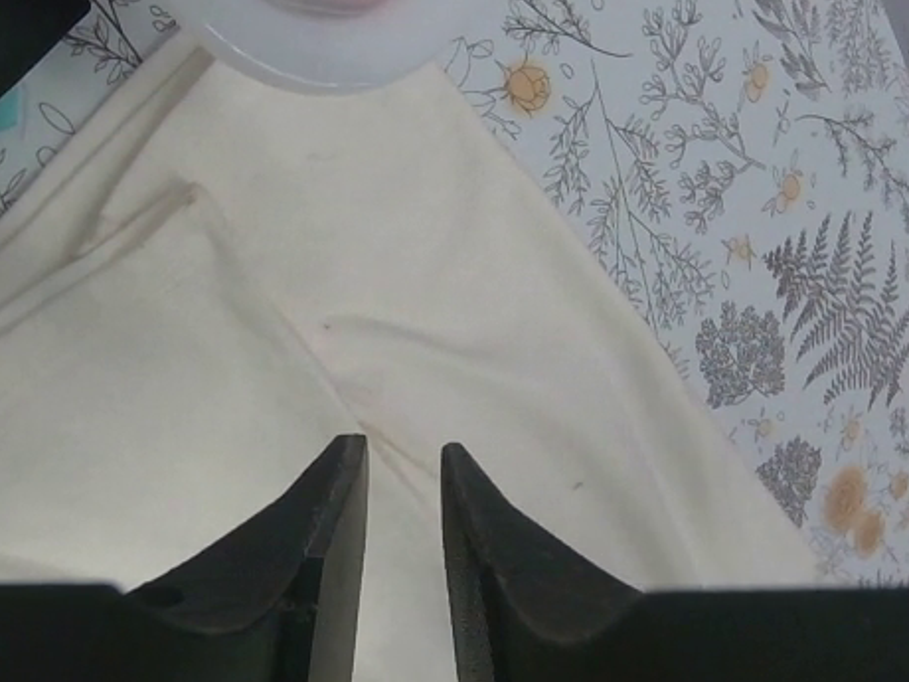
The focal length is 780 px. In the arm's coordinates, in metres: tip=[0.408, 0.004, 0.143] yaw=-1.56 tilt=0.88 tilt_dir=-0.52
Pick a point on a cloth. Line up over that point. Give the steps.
Cloth: at (283, 271)
Where the gripper would land: (209, 371)
Offset right in the image ≈ 0.025 m
Offset up in the image ≈ 0.032 m
Image right, in the arm's axes = (cos(yaw), sin(yaw)) = (cos(-1.56), sin(-1.56)) = (0.011, -1.000)
Image up, in the arm's axes = (-sin(yaw), cos(yaw)) = (1.000, 0.011)
Move = offset right * image right + offset up * image up = 0.025 * (0.011, -1.000) + 0.032 * (1.000, 0.011) = (0.032, -0.025) m
Target = tip + move = (0.408, 0.004) + (0.032, -0.025) = (0.440, -0.021) m
Length of the move = sqrt(0.032^2 + (-0.025)^2) = 0.041 m
Already lined up (within 0.02 m)? 0.041 >= 0.02, so no
